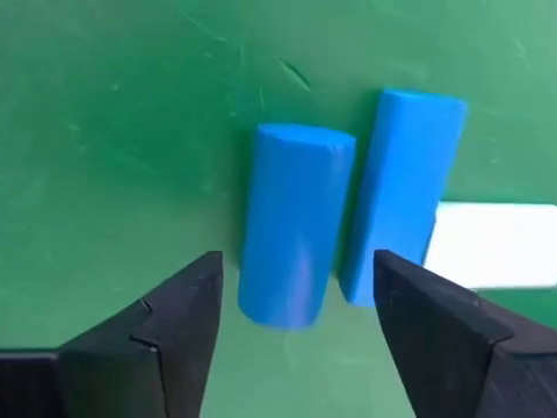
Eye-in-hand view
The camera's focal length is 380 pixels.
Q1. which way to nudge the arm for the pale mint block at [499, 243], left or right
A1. Right

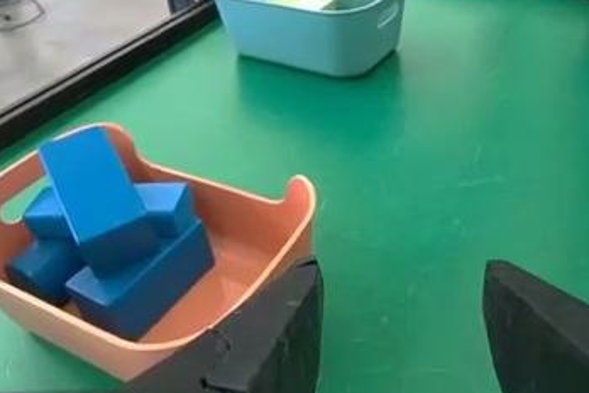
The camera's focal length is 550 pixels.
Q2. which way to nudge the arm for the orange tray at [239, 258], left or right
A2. Left

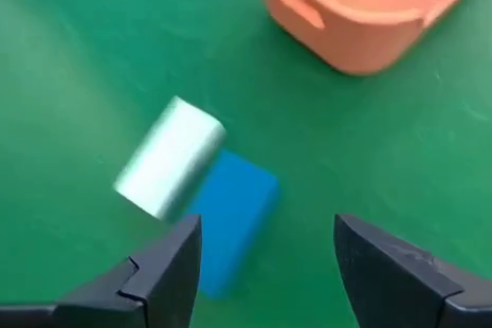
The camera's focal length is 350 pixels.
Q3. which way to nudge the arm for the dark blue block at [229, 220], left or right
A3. Left

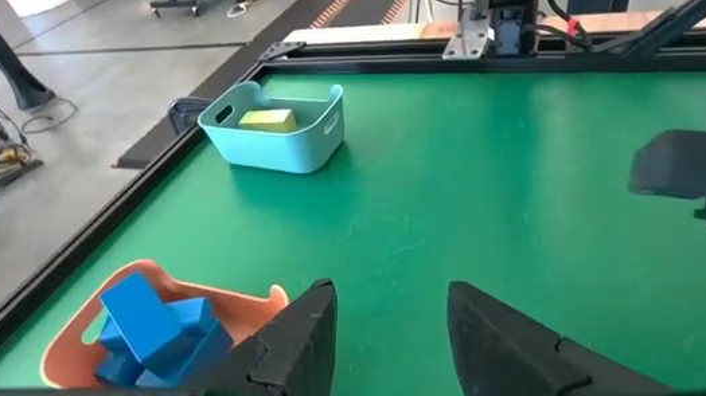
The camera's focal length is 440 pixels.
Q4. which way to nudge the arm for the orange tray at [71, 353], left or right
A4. Left

